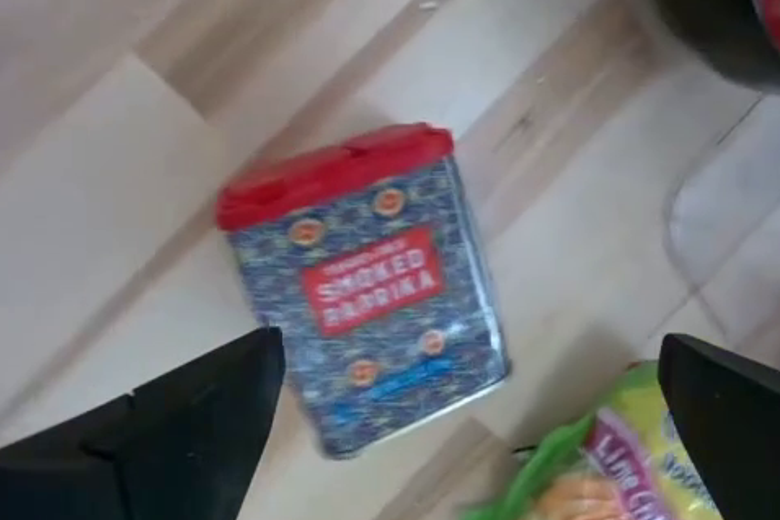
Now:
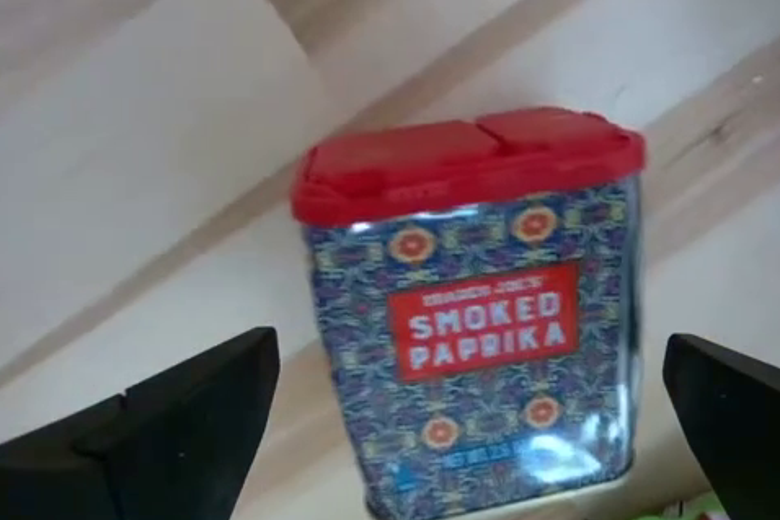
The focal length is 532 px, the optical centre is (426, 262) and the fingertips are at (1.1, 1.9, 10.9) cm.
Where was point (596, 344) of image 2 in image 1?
[457, 282]
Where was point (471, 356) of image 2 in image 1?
[370, 308]
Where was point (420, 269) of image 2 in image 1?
[316, 249]
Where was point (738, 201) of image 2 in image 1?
[554, 168]
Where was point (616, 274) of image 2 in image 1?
[455, 227]
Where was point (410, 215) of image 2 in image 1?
[300, 210]
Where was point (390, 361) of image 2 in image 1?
[311, 322]
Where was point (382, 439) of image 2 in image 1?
[320, 386]
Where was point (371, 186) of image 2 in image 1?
[269, 194]
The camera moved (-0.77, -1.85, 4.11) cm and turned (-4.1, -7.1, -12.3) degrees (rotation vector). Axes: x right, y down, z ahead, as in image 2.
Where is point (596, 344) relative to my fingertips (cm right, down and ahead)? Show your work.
In image 1: (457, 282)
Lens distortion: small
Without the rotation = (457, 282) rotated by (4.1, 7.1, 12.3) degrees = (522, 258)
Disparity in y = 258 - 344 = -86 px
Pixels from centre = 258 - 262 = -4 px
Depth = (focal length · move down - pixels from centre · move ahead) / disparity = (532 · (-1.85) - (-4) · 4.11) / (-86) = (-984.2 - (-16.44)) / (-86) = -967.76 / (-86) = 11.3 cm
Right of the camera = (x - centre x) · depth / focal length = (596 - 426) · 11.3 / 532 = 3.6 cm
Down from the camera = (y - centre y) · depth / focal length = (344 - 262) · 11.3 / 532 = 1.7 cm
From the fingertips = (right, down, depth) - fingertips = (3.6, 1.7, 11.3) - (1.1, 1.9, 10.9) = (2.5, -0.2, 0.4) cm
Would the fingertips close on that exact spot? maybe
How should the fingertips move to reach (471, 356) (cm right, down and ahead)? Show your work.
In image 1: (370, 308)
Lens distortion: small
Without the rotation = (370, 308) rotated by (4.1, 7.1, 12.3) degrees = (431, 264)
Disparity in y = 264 - 356 = -92 px
Pixels from centre = 264 - 262 = 2 px
Depth = (focal length · move down - pixels from centre · move ahead) / disparity = (532 · (-1.85) - 2 · 4.11) / (-92) = (-984.2 - 8.22) / (-92) = -992.42 / (-92) = 10.8 cm
Right of the camera = (x - centre x) · depth / focal length = (471 - 426) · 10.8 / 532 = 0.9 cm
Down from the camera = (y - centre y) · depth / focal length = (356 - 262) · 10.8 / 532 = 1.9 cm
From the fingertips = (right, down, depth) - fingertips = (0.9, 1.9, 10.8) - (1.1, 1.9, 10.9) = (-0.2, 0.0, -0.1) cm
Would the fingertips close on that exact spot? yes
